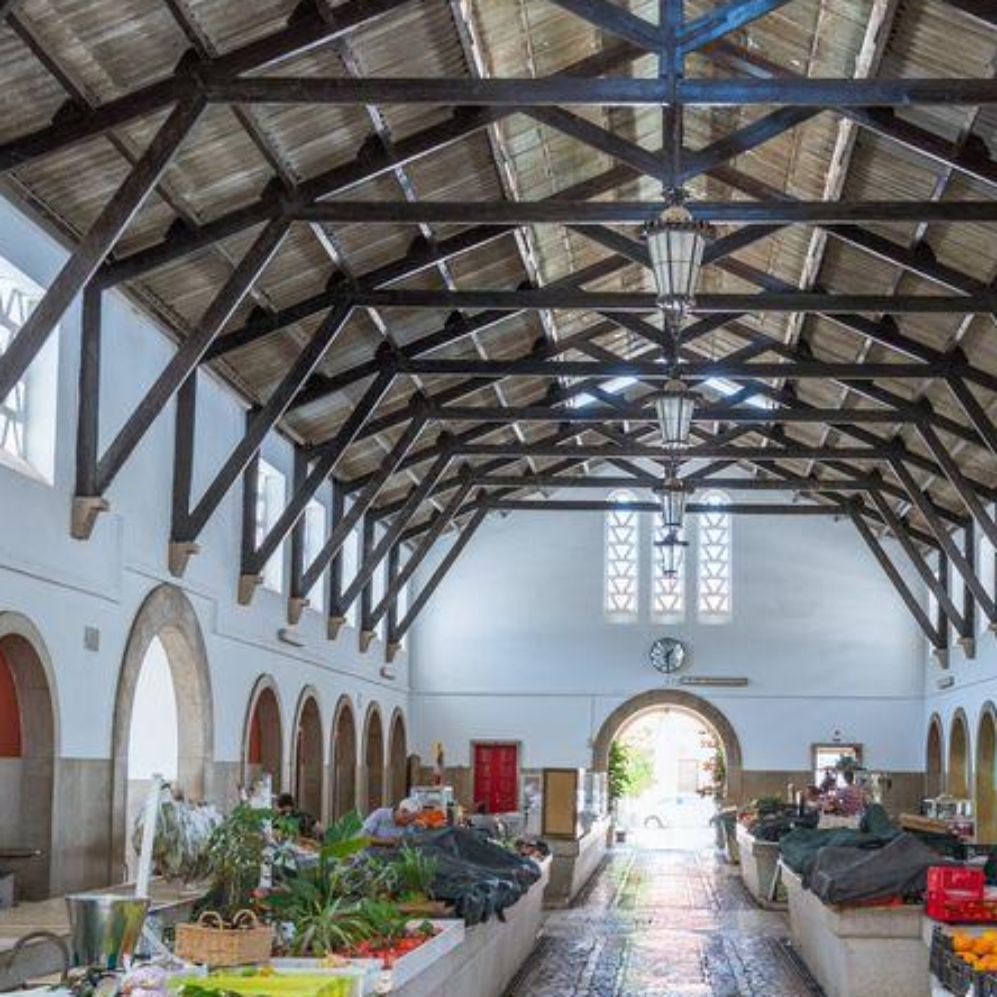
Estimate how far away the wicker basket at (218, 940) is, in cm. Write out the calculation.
Opposite edges: (173, 941), (275, 938)
Real size ≈ 37.4 cm
Size in the image = √((275 - 173)² + (941 - 938)²) = 102 px
Focal length ≈ 1520 px
Distance from the camera = focal length · real size / size in the image = 1520 · 37.4 / 102 = 557.3 cm
